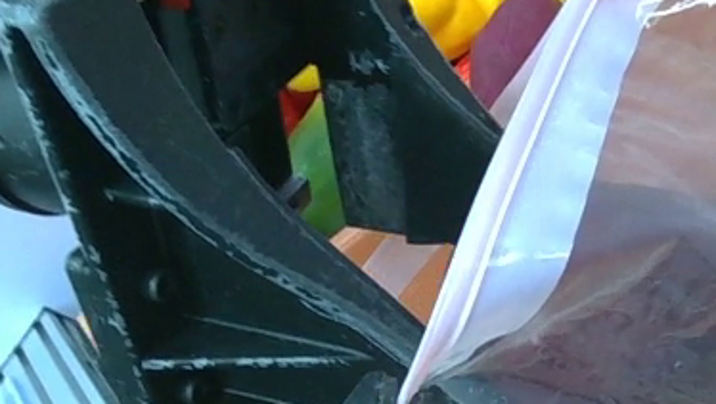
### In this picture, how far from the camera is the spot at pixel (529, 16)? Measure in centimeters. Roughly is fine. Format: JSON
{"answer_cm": 34}

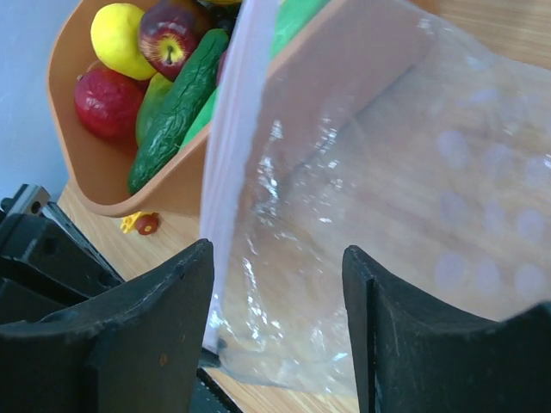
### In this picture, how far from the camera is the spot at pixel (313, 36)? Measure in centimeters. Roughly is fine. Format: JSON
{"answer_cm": 25}

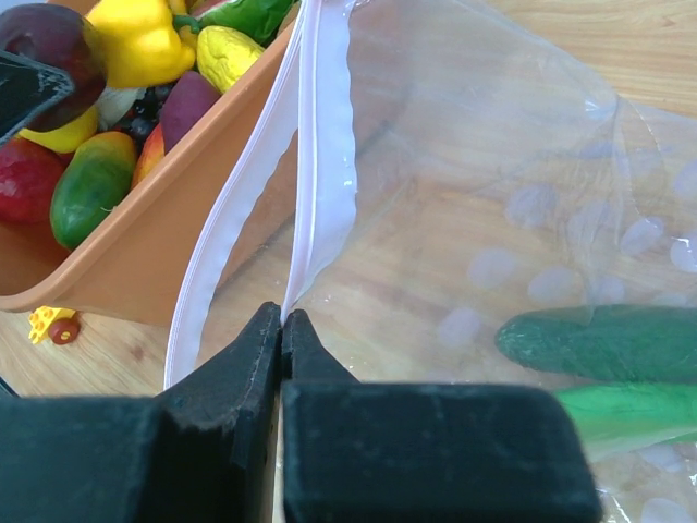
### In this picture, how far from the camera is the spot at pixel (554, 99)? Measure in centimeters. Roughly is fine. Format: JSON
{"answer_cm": 38}

